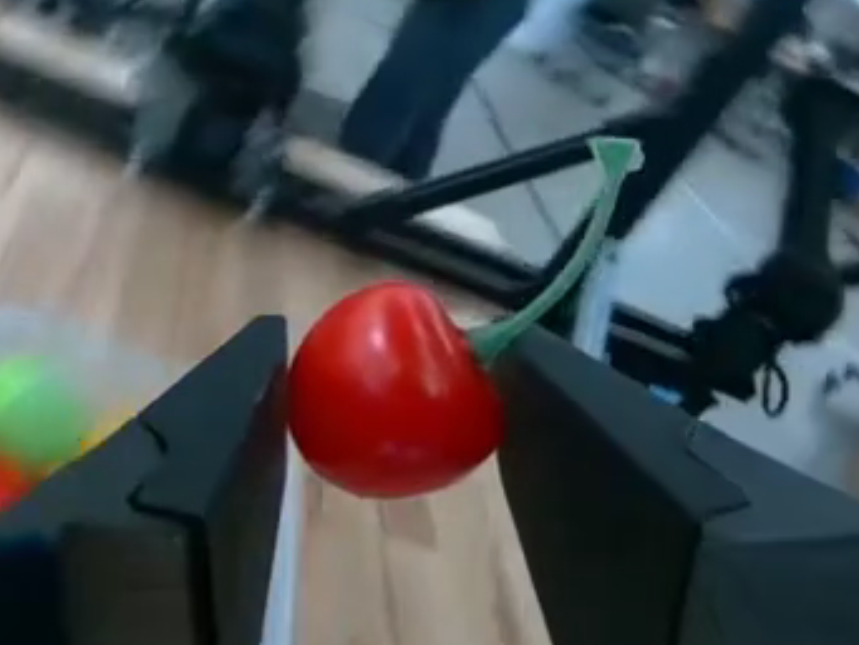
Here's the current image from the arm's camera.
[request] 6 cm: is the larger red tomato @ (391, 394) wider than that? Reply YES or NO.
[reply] NO
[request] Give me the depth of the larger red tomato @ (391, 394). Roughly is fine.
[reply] around 4 in
